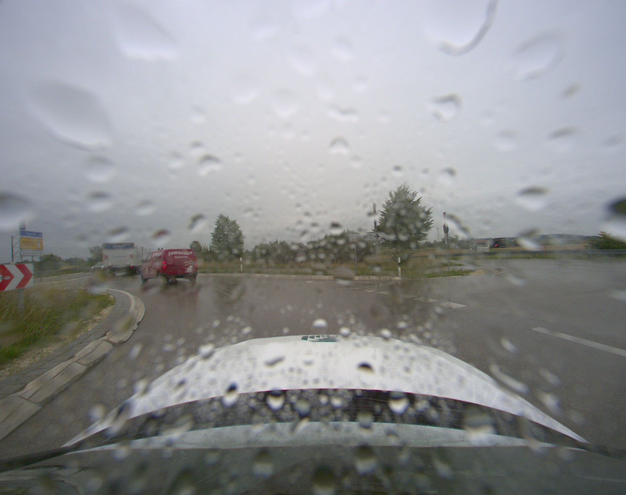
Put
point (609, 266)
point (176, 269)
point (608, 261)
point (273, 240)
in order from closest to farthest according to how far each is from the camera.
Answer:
point (176, 269)
point (609, 266)
point (608, 261)
point (273, 240)

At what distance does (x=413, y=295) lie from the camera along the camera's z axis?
721 cm

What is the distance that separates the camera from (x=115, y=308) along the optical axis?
600 centimetres

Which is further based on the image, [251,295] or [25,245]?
[25,245]

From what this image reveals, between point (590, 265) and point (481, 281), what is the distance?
1066cm

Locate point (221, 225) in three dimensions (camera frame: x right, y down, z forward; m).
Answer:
(-11.12, -2.30, 27.04)

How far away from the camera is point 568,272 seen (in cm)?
1197

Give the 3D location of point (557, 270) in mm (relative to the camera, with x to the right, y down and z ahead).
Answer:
(12891, 1311, 12557)

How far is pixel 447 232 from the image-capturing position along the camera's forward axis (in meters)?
13.5

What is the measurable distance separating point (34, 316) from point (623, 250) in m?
30.4

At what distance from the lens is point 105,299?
7215 millimetres

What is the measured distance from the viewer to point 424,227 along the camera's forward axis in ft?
59.4

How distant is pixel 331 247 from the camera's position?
24661 millimetres

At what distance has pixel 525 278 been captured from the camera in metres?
10.5

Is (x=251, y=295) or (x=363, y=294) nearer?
(x=363, y=294)

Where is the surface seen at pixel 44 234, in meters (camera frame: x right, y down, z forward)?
(-24.99, -1.04, 21.48)

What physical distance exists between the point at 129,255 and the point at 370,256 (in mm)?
24940

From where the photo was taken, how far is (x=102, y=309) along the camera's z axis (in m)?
5.93

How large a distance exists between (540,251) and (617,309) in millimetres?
22831

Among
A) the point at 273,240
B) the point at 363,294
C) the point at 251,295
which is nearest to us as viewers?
the point at 363,294

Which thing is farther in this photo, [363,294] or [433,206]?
[433,206]

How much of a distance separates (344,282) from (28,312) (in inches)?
362

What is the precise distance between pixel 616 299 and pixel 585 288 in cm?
210
